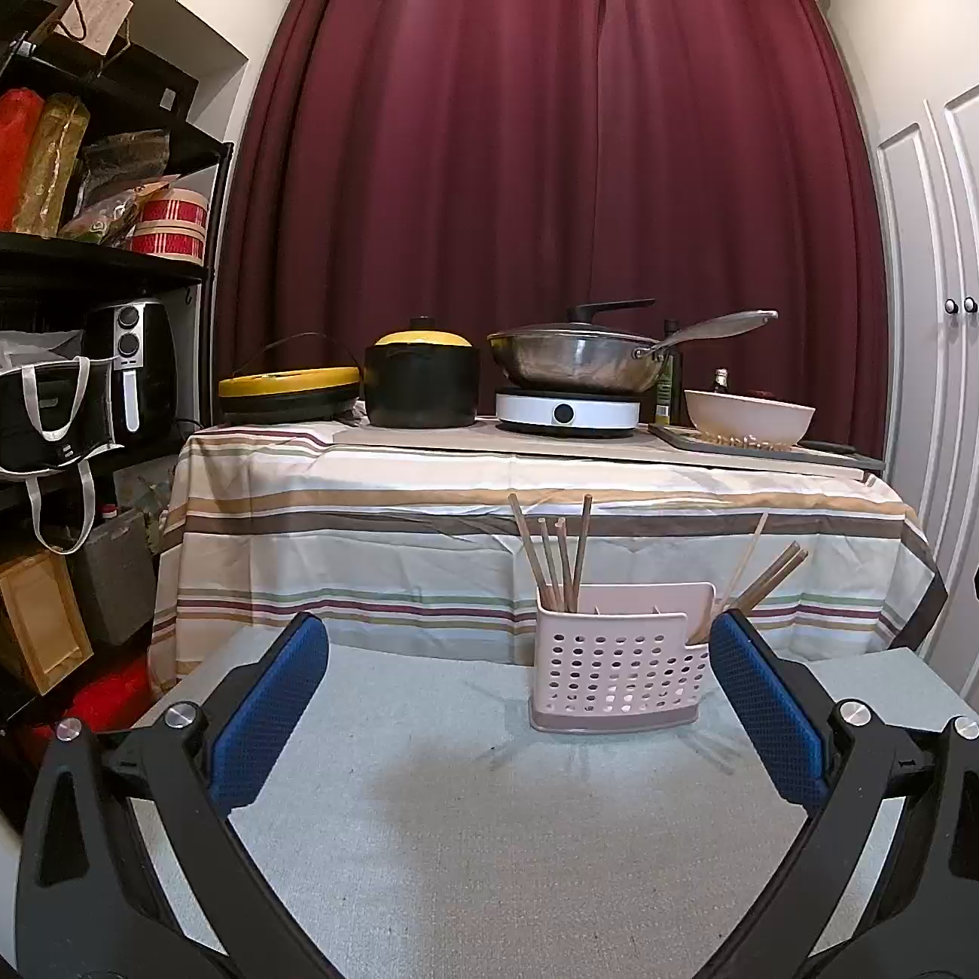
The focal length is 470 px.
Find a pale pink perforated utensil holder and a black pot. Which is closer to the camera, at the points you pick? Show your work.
Pale pink perforated utensil holder: pixel (621, 667), depth: about 40.7 cm
Black pot: pixel (420, 375), depth: about 74.8 cm
Compare the depths: 40.7 < 74.8
Answer: pale pink perforated utensil holder
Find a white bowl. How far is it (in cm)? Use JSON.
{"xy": [730, 416], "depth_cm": 65.4}
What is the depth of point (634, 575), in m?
0.61
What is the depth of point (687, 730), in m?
0.42
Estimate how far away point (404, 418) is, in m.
0.77
